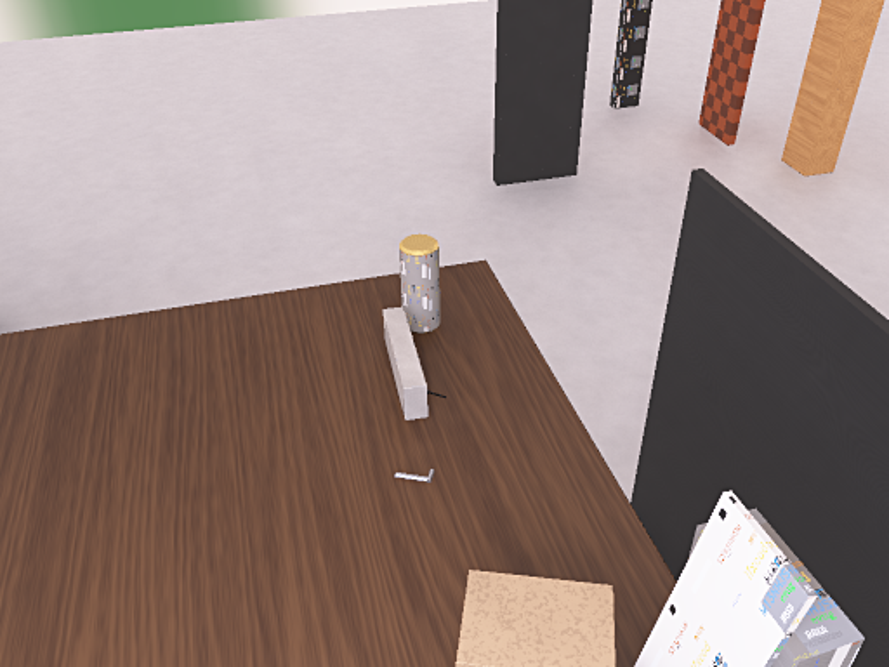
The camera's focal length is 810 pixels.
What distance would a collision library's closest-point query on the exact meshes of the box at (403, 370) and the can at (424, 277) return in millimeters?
Around 12mm

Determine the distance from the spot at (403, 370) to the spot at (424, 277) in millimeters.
Around 151mm

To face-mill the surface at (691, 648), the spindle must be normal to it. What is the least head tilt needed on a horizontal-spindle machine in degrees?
Around 12 deg

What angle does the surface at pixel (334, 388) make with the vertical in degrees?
Around 90 deg

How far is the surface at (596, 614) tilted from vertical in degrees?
Around 90 deg

